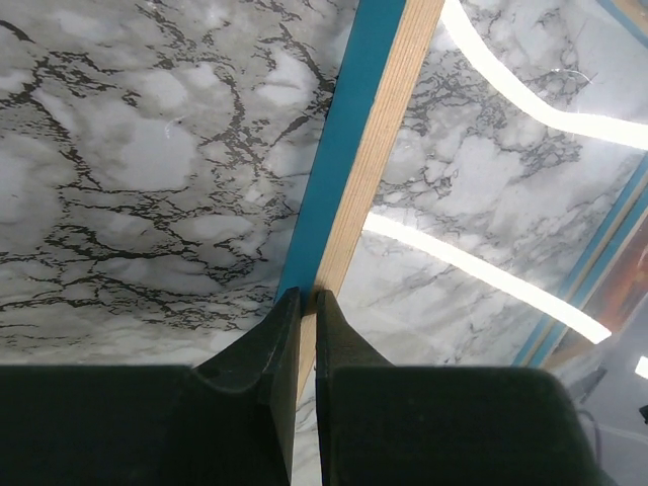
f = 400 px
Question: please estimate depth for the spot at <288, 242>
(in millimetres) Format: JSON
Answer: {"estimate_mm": 153}

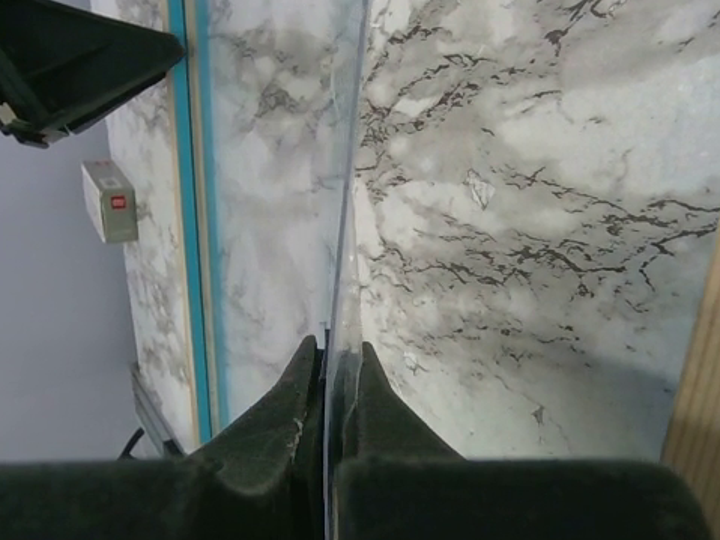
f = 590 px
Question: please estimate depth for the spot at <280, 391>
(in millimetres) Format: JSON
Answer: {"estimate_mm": 105}

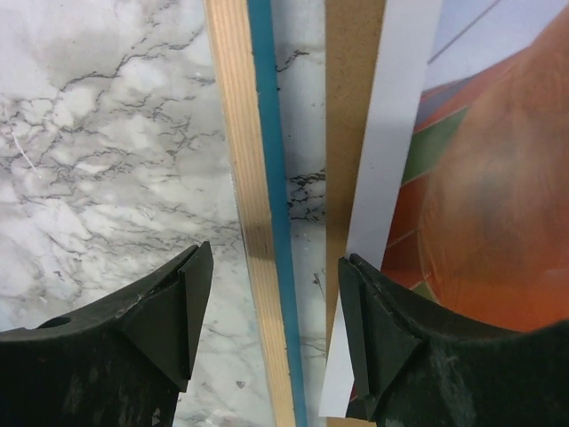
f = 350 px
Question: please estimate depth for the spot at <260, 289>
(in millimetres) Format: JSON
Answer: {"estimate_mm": 162}

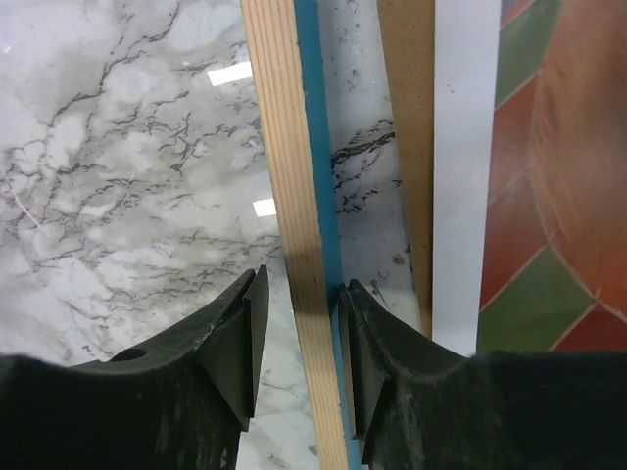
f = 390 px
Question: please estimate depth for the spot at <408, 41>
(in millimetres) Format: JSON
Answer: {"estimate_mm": 108}

